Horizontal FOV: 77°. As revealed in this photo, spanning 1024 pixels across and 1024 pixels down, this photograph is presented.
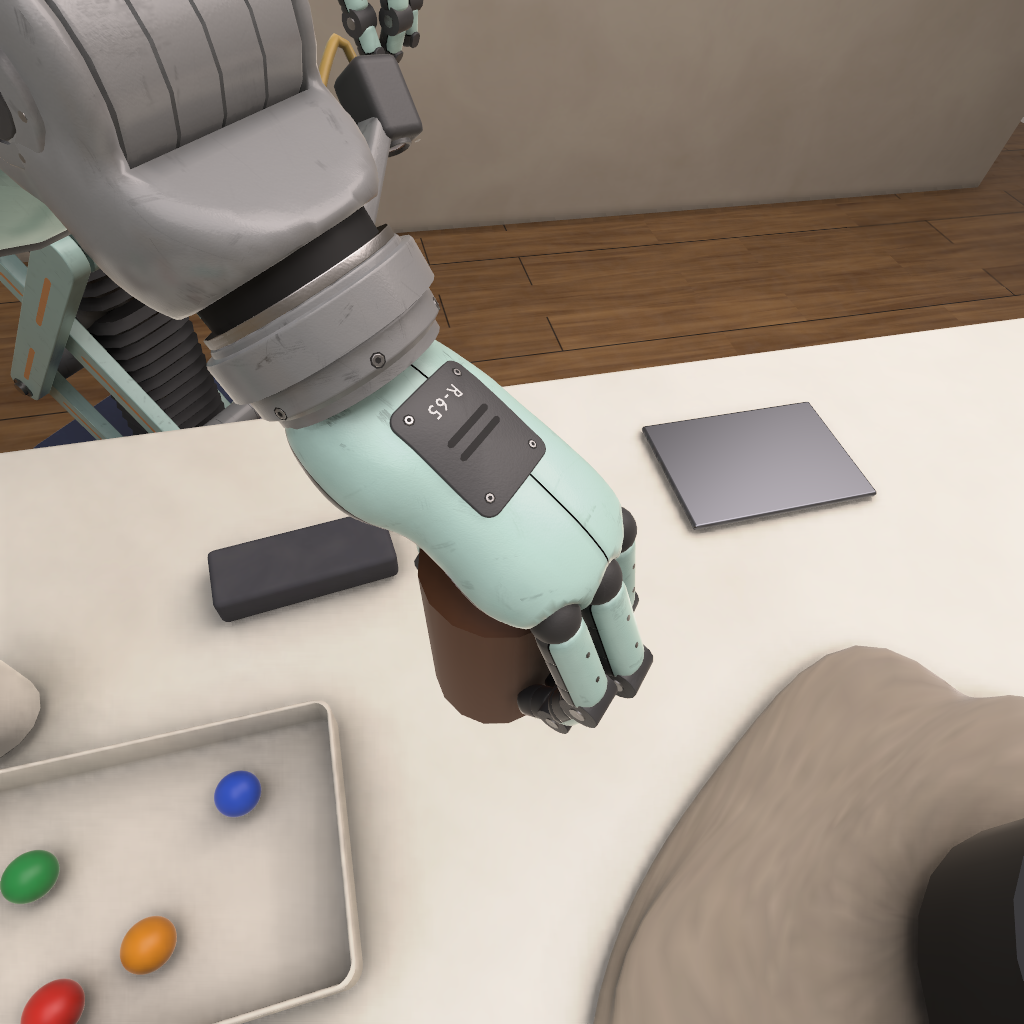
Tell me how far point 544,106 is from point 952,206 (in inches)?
67.68

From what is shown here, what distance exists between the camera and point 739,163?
2.250 meters

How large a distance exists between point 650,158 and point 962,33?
3.528 ft

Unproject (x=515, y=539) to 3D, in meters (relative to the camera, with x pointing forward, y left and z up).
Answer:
(0.181, -0.001, -0.008)

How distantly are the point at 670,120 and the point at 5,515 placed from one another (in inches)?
87.01

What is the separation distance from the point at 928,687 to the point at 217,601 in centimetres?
49.3

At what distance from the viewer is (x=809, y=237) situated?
2.284 metres

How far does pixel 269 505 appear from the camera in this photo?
1.724ft

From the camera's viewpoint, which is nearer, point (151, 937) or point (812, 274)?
point (151, 937)

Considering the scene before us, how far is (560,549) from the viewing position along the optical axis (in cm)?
18.6

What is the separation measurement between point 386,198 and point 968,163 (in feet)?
7.450

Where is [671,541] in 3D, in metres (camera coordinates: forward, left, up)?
(0.530, -0.132, -0.024)

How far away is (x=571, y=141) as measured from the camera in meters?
2.037

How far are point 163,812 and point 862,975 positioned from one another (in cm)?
39.6

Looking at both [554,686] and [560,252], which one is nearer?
[554,686]

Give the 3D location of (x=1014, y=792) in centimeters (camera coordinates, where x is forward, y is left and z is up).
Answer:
(38.3, -30.1, -16.8)

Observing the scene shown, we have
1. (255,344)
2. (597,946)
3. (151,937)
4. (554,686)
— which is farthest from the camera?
(597,946)

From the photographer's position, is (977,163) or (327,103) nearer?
(327,103)

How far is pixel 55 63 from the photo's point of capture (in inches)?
4.44

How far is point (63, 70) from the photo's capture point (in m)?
0.114

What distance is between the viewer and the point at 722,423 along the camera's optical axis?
0.605 metres

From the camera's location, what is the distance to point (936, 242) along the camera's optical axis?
232.2cm

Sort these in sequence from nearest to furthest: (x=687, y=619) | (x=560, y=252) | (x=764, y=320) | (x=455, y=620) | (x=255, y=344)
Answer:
(x=255, y=344) < (x=455, y=620) < (x=687, y=619) < (x=764, y=320) < (x=560, y=252)
